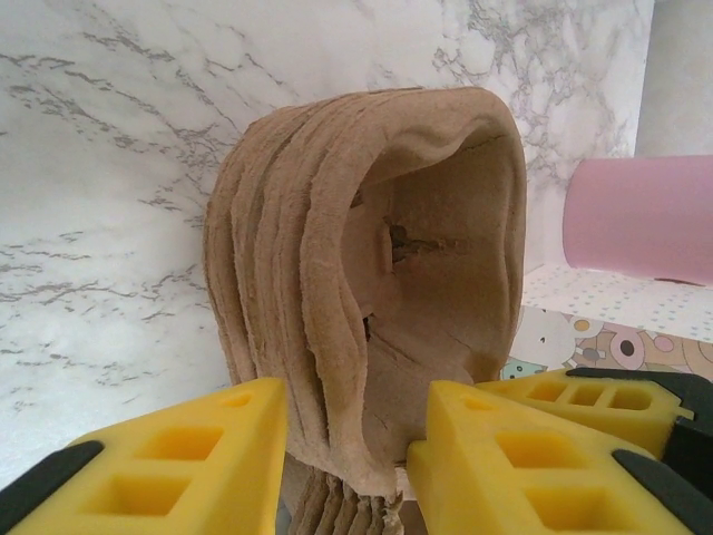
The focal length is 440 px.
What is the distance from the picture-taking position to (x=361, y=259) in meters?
0.154

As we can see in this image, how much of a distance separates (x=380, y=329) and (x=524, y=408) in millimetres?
83

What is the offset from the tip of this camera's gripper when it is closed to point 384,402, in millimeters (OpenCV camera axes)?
(8, 12, 38)

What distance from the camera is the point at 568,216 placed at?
388 mm

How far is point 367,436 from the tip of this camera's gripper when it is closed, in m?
0.031

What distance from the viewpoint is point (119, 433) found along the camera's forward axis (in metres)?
0.066

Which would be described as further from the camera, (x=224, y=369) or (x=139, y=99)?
(x=224, y=369)

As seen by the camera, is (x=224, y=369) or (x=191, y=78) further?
(x=224, y=369)

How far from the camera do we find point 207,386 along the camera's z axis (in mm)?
158

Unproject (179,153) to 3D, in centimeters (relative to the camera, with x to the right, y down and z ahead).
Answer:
(-5.6, -3.6, 13.9)

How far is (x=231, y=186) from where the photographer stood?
10.7 cm

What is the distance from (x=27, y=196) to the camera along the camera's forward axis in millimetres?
112

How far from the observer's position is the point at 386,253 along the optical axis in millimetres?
163

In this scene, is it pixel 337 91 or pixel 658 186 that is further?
pixel 658 186

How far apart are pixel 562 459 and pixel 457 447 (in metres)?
0.016

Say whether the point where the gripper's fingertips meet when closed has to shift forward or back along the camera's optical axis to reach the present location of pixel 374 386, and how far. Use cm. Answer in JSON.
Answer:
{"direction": "forward", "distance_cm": 4.2}

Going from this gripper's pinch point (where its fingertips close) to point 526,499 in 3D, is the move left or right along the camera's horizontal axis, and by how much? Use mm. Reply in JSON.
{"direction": "right", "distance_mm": 20}

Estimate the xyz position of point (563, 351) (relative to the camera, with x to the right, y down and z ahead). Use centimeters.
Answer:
(12.6, 5.2, 26.3)

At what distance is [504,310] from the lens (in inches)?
6.15

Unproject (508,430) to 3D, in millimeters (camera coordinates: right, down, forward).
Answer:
(24, 26, 68)

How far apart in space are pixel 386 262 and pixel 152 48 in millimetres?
102

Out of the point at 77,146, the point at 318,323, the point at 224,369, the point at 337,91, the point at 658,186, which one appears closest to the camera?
the point at 318,323

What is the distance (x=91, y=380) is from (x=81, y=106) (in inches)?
3.10

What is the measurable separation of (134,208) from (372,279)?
3.22 inches

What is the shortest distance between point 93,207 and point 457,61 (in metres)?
0.201

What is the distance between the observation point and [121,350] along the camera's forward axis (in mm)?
134

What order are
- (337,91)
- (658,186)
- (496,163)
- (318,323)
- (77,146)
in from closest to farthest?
1. (318,323)
2. (77,146)
3. (496,163)
4. (337,91)
5. (658,186)
